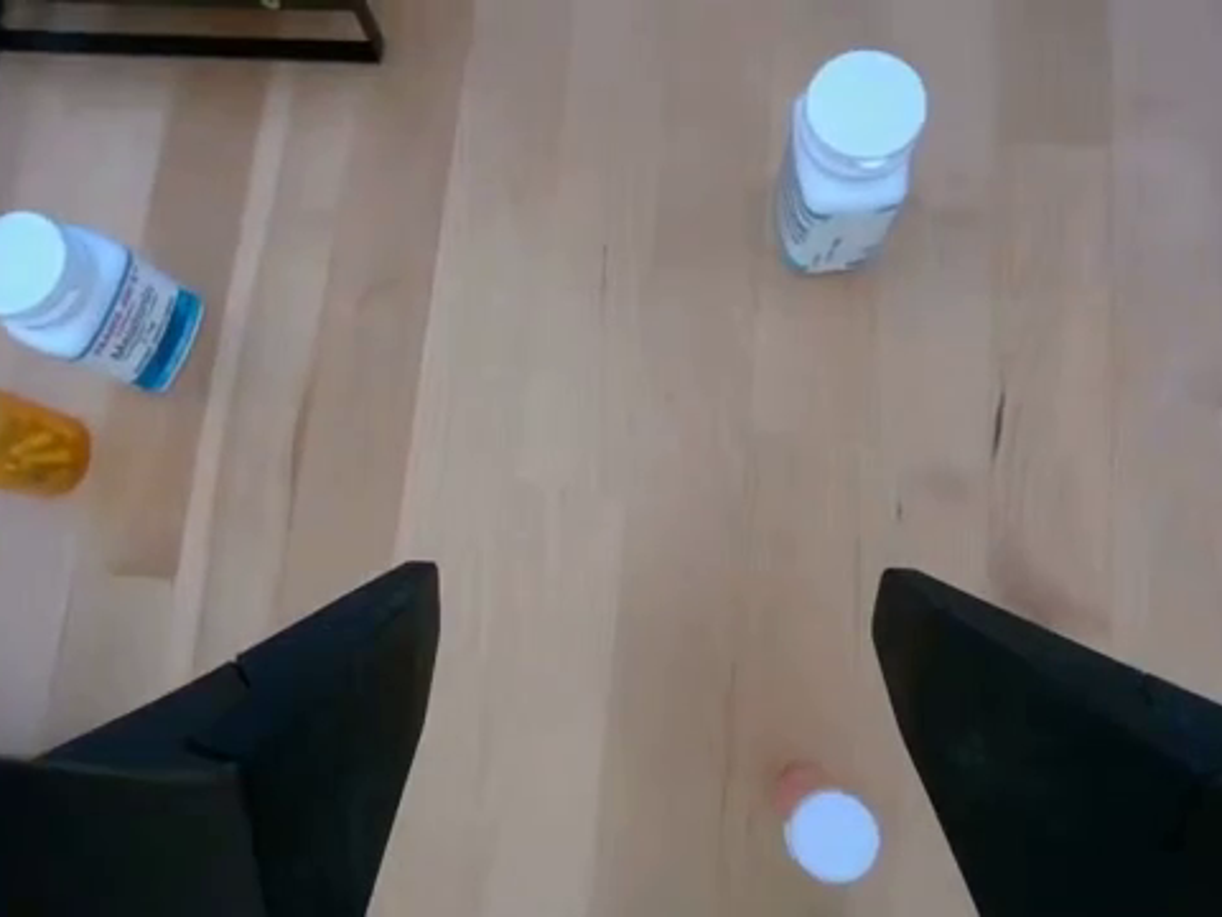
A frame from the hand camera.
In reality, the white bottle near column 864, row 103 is 0.040 metres wide.
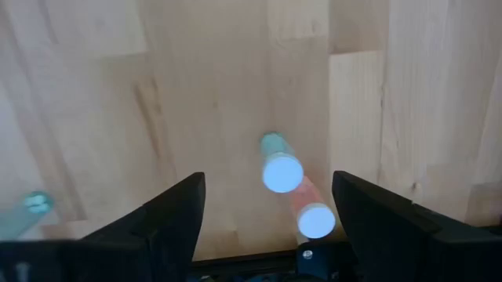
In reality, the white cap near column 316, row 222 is 0.026 metres wide.
